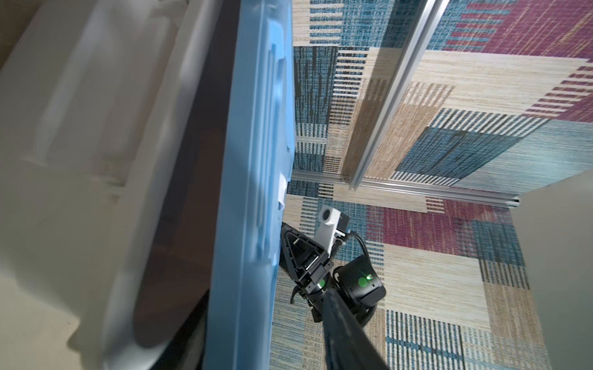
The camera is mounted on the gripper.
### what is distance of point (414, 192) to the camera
The depth of point (414, 192) is 0.950 m.

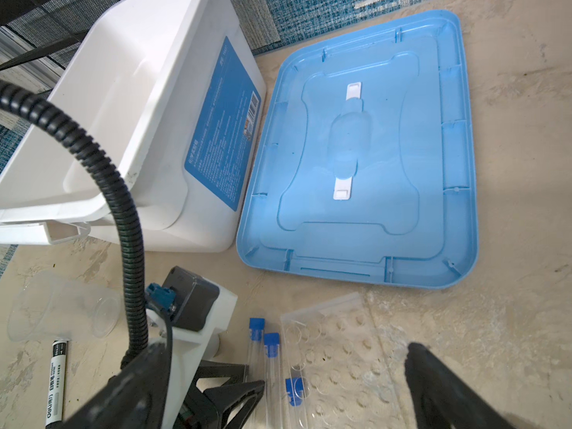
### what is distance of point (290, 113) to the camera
The depth of point (290, 113) is 0.383 m.

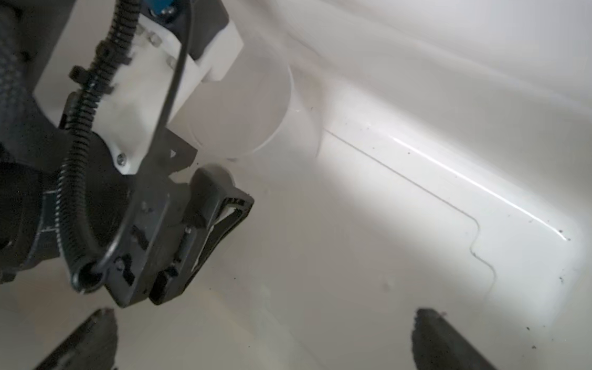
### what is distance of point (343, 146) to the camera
The depth of point (343, 146) is 0.294 m.

